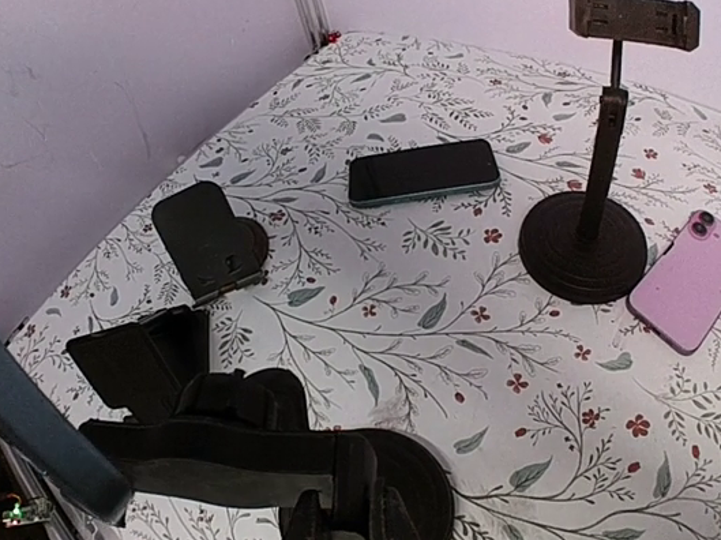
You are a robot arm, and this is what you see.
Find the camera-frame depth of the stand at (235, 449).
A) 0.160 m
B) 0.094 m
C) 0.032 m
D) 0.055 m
B
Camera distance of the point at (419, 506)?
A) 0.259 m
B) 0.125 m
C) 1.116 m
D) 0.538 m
A
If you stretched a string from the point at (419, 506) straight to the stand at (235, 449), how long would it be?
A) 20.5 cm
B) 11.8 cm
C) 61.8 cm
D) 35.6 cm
A
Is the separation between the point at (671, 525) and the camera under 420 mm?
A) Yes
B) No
A
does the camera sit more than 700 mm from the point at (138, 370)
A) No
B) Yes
A
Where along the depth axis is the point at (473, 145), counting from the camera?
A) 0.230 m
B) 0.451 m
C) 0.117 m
B
